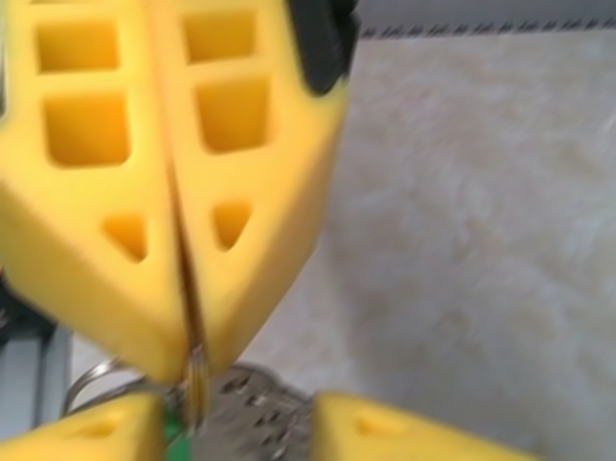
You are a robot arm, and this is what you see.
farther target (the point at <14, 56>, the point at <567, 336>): the point at <567, 336>
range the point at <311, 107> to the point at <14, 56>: 4 cm
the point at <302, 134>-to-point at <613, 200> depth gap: 49 cm
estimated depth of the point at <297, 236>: 9 cm
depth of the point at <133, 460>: 7 cm
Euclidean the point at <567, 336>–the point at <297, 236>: 43 cm
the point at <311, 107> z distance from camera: 9 cm
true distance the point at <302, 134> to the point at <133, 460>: 4 cm
